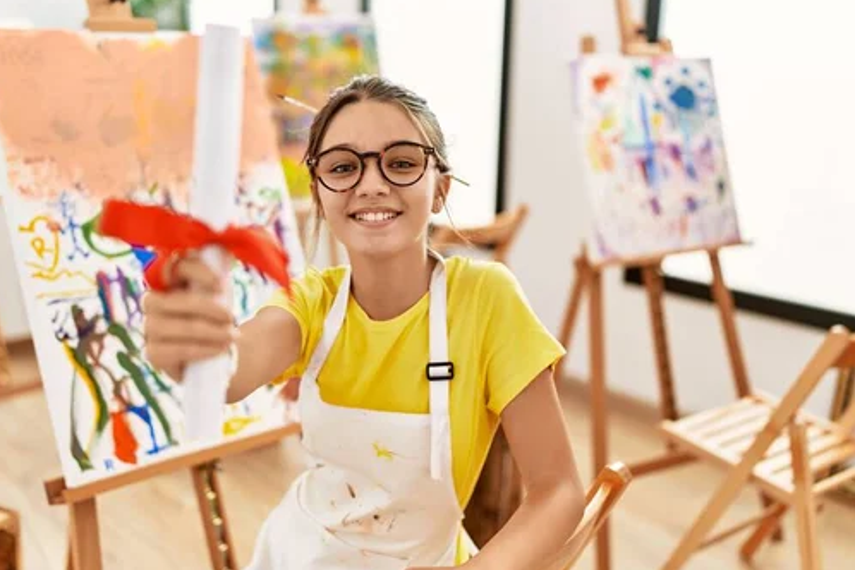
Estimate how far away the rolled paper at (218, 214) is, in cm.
64.0
